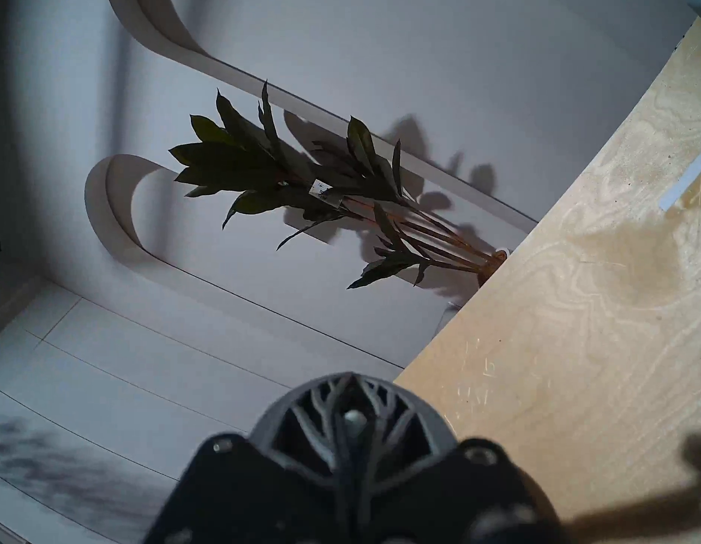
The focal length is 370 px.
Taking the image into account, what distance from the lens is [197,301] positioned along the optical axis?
2157mm

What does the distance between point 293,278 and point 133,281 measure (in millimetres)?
992

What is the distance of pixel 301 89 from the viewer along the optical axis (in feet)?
4.972

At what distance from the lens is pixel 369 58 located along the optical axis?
4.570 ft

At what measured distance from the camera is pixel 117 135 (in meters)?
1.568

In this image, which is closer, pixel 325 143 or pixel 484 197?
pixel 325 143

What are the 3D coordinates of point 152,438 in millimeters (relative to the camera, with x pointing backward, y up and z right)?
(-1897, -925, -1104)

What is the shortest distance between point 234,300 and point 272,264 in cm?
40.0

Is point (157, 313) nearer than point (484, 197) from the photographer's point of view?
No

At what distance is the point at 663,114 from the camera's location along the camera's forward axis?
0.213 m

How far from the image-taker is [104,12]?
123.6 centimetres

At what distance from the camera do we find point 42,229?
2013 mm

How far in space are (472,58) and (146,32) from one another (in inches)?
52.67

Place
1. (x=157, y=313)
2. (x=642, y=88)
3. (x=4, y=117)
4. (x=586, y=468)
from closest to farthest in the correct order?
(x=586, y=468) → (x=642, y=88) → (x=4, y=117) → (x=157, y=313)

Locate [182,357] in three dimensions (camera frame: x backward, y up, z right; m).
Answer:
(-2.321, -0.560, -1.105)

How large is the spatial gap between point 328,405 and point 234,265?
219.0cm

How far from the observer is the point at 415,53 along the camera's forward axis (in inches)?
53.22

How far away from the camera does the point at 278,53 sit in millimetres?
1438

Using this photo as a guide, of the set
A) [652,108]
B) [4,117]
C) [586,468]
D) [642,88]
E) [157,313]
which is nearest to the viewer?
[586,468]

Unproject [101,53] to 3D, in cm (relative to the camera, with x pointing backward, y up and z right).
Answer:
(-134.5, 92.6, -105.6)

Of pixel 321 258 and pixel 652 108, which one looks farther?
pixel 321 258

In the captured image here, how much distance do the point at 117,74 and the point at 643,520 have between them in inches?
76.28

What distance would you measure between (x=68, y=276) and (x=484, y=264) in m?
2.535
